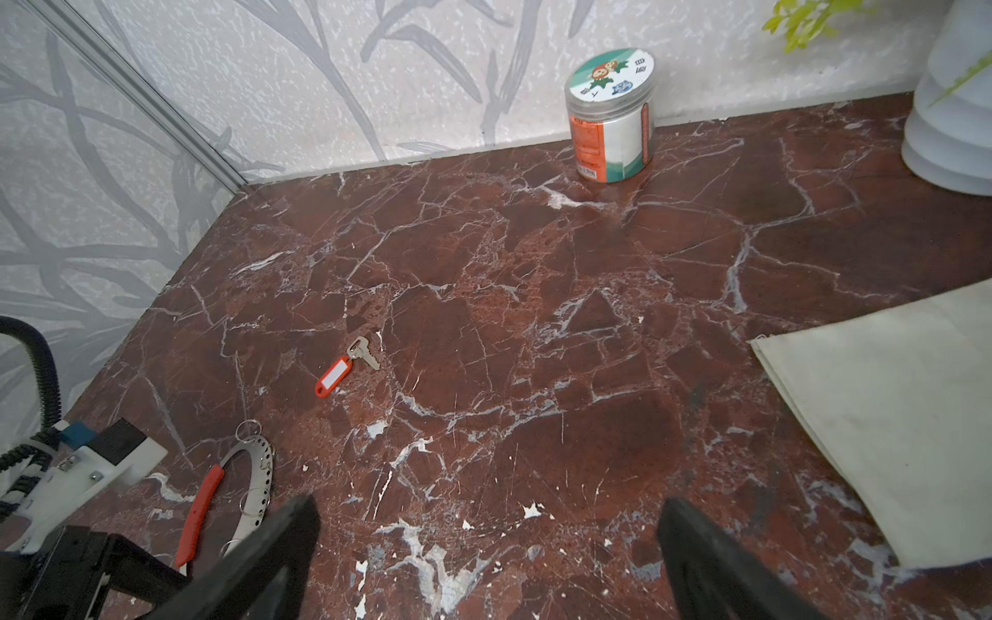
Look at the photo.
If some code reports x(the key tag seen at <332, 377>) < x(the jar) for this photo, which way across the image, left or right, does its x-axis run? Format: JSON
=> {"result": "right"}
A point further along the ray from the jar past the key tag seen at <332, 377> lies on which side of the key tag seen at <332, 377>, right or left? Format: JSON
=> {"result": "left"}
